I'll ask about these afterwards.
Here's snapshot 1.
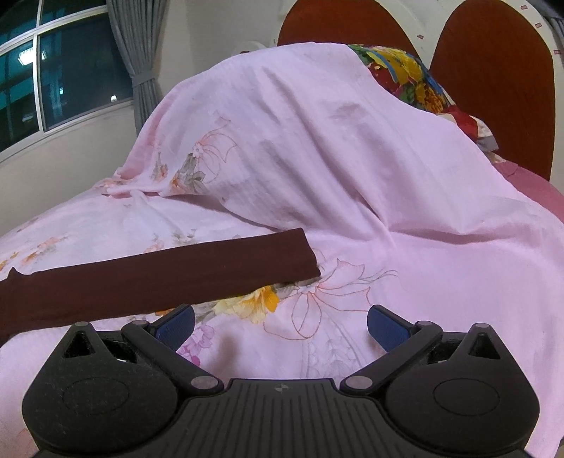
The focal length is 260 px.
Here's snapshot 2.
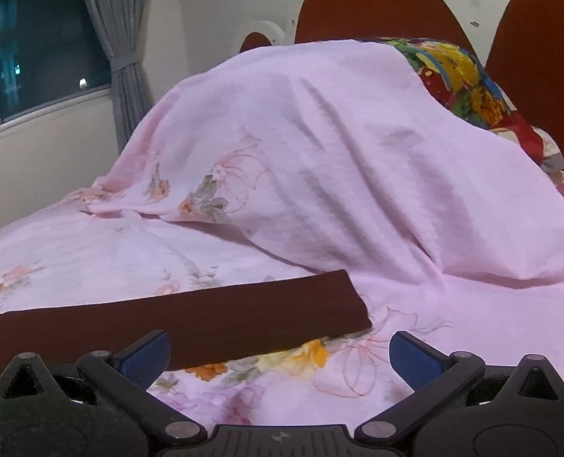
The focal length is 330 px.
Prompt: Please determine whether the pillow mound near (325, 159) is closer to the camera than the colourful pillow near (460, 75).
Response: Yes.

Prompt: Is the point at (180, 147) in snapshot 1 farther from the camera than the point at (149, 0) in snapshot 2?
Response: No.

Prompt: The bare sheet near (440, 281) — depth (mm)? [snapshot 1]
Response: Roughly 201 millimeters.

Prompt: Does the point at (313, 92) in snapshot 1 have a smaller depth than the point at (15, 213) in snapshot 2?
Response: Yes.

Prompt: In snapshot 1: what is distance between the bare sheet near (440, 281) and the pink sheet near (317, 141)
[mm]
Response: Roughly 192 millimeters.

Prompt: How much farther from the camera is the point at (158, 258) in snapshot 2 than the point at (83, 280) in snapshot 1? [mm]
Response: 158 millimeters.

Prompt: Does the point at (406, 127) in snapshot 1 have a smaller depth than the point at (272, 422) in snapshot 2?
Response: No.

